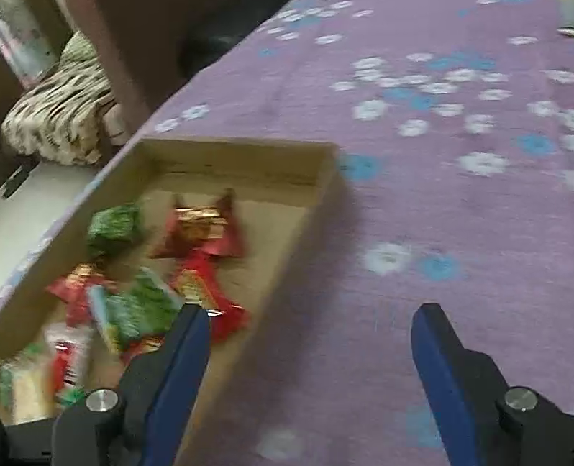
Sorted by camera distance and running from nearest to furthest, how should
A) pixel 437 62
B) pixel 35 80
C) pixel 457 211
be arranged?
pixel 457 211, pixel 437 62, pixel 35 80

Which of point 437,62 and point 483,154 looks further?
point 437,62

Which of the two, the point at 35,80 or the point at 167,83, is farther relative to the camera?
the point at 35,80

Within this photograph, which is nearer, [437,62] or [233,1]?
[437,62]

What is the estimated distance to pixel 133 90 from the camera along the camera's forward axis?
1338mm

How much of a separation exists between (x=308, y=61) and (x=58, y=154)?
1.951 metres

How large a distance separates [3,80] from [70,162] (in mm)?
1336

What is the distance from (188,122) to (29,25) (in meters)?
3.150

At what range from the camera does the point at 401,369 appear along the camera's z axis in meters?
0.206

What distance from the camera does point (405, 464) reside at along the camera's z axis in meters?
0.174

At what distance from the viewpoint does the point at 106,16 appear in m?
1.135

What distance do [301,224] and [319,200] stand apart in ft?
0.073

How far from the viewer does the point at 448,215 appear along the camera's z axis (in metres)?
0.255

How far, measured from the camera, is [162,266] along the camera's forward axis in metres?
0.309

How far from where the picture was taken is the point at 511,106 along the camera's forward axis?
0.294 m

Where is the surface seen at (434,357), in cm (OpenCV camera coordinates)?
(3.4, 2.9, 9.6)

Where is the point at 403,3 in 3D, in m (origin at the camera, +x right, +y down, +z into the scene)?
(0.143, -0.285, 0.483)

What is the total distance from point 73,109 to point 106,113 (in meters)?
0.330

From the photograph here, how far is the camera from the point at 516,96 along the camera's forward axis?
0.983 feet

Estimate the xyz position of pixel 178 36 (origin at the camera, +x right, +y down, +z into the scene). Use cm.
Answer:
(-37.7, -66.0, 136.4)

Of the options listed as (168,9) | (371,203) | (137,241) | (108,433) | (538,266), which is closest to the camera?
(108,433)

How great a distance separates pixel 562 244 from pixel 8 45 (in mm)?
3436

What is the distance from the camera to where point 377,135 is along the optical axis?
328 mm
